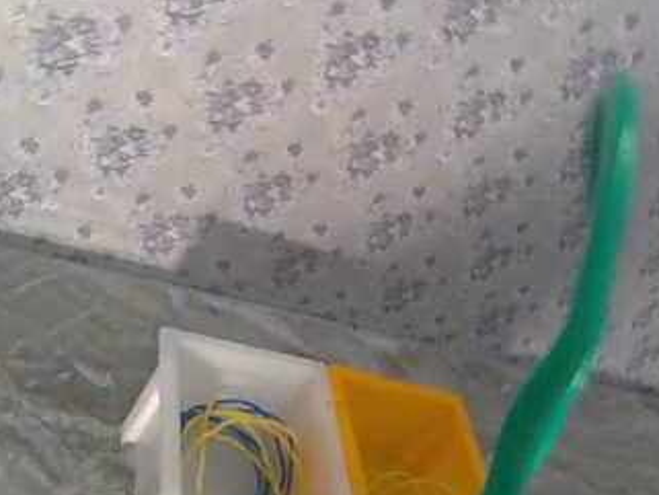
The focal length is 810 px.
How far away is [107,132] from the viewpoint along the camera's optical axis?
575 millimetres

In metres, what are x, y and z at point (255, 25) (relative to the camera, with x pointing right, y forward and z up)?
(-0.047, 0.540, 0.143)

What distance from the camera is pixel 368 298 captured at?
750 millimetres

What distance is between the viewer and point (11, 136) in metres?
0.56

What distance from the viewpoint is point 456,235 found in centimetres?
71.4

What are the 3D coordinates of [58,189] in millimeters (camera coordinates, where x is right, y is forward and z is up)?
(-197, 601, 41)

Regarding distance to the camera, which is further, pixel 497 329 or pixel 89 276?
pixel 497 329

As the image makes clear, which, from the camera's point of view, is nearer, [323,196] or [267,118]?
[267,118]

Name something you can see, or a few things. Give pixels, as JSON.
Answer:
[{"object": "green cable", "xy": [528, 422]}]

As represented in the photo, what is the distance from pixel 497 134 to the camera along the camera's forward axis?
2.107 feet

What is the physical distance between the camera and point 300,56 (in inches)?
22.11

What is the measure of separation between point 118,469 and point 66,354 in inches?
3.68

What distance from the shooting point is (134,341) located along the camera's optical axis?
0.60 m

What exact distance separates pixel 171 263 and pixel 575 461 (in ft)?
1.42

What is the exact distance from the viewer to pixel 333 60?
56.9 centimetres

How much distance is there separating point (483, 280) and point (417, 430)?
0.20m

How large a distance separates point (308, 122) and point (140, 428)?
0.814 feet
